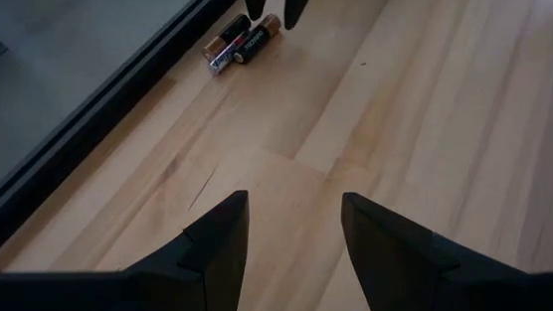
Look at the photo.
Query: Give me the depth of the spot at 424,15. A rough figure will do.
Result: 25 centimeters
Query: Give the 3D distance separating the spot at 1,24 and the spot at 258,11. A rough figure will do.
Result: 275 centimeters
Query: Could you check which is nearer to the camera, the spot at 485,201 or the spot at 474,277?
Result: The spot at 474,277
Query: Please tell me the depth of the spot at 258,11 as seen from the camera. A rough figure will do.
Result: 24 centimeters
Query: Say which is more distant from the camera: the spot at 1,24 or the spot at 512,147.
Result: The spot at 1,24
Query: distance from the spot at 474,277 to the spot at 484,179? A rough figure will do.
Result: 13 centimeters
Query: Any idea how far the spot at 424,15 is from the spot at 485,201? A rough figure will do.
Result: 15 centimeters
